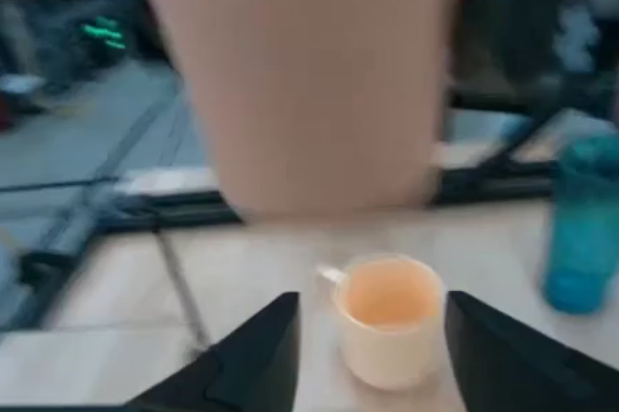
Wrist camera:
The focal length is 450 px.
To reach the pale orange cup seen at (391, 288), the hand has to go right.
The forward distance from the fingertips along the tool axis to the pale orange cup seen at (391, 288) is 10 inches.
